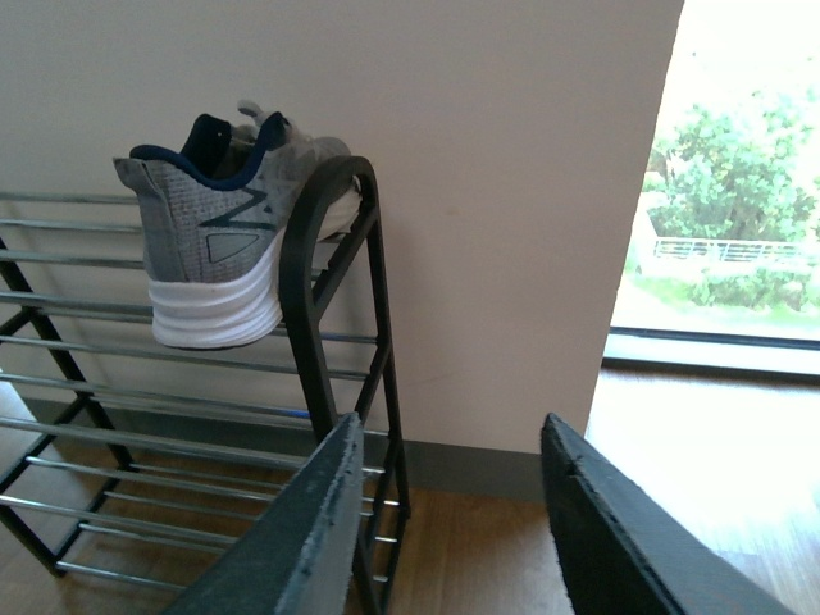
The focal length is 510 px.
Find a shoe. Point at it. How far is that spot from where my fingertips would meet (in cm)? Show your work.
Where the fingertips would meet: pixel (449, 427), depth ≈ 10.0 cm
Shoe: pixel (218, 199), depth ≈ 28.0 cm
Ahead = object depth - fingertip depth = 28.0 - 10.0 = 18.0 cm
Right of the fingertips ≈ -11.3 cm
Down from the fingertips ≈ -8.5 cm
Straight-line distance = sqrt(ahead^2 + right^2 + down^2) = sqrt(18.0^2 + (-11.3)^2 + (-8.5)^2) = 22.9 cm
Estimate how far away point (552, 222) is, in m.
0.518
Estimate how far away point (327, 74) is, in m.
0.460
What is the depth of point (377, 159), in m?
0.500
